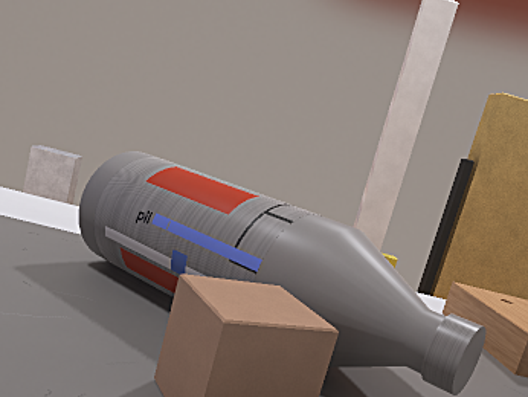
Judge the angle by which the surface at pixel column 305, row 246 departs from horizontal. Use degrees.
46
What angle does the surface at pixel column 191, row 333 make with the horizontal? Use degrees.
90
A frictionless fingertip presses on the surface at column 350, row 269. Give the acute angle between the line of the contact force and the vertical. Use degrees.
49
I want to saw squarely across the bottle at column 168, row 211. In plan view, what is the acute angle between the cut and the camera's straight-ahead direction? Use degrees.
38
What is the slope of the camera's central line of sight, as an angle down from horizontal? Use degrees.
6
